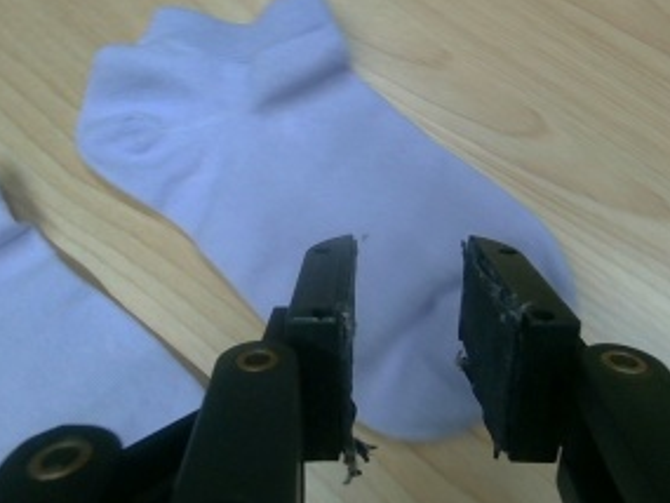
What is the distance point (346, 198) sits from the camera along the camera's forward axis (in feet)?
0.57

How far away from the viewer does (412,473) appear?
15.1 cm

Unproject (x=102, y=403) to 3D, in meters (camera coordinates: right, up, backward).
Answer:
(-0.072, -0.047, -0.162)

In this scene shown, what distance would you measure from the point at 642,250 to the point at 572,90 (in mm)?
61

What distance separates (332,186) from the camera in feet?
0.57

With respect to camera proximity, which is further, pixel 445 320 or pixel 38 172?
pixel 38 172

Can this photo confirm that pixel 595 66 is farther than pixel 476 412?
Yes

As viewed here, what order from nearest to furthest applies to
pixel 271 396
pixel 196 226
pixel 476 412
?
pixel 271 396, pixel 476 412, pixel 196 226

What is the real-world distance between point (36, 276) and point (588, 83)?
0.657ft

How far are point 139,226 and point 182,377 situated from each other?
0.176ft

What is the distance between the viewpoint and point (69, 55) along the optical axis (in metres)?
0.20

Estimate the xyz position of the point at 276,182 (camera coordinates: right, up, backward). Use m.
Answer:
(-0.020, 0.024, -0.177)

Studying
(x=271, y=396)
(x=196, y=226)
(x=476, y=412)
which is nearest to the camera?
(x=271, y=396)

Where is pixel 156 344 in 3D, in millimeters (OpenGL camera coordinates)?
(-57, -30, -166)

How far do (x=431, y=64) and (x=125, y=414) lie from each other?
6.15 inches

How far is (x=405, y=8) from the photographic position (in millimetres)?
190

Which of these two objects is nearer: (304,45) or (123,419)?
(123,419)

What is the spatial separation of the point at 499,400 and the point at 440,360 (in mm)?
80

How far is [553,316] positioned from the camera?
0.07 meters

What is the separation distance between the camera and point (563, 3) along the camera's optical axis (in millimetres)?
185

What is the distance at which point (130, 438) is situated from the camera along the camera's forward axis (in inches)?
6.23

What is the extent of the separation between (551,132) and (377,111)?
61mm

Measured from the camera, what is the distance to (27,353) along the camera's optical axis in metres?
0.17
